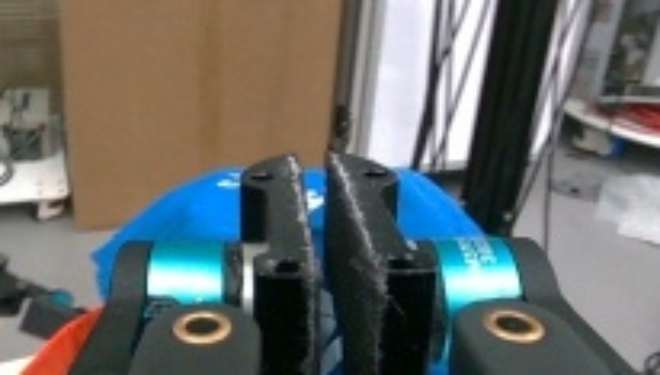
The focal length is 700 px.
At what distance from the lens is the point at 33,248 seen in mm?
1668

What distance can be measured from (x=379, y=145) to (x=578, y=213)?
71.9 centimetres

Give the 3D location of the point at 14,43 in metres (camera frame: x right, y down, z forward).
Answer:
(-1.025, -0.470, 2.146)

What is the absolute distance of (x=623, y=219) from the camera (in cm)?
227.2

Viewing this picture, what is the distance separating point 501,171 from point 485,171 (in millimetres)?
29

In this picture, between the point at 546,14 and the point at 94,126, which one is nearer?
the point at 546,14

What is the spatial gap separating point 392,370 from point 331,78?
1855 millimetres

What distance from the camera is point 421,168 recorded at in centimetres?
124.7

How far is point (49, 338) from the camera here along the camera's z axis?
0.368 metres

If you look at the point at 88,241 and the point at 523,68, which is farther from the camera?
the point at 88,241

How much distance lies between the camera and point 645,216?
2299 mm

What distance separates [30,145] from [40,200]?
27.7 cm

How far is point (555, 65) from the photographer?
127.0 cm

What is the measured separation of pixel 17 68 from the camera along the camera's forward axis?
218.3 centimetres

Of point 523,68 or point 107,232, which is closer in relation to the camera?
point 523,68

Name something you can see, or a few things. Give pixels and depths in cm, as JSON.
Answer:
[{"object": "cardboard box", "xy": [203, 36], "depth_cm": 170.9}]

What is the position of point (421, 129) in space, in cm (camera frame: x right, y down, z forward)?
(15.1, -9.9, 122.1)

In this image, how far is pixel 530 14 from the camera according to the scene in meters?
1.255
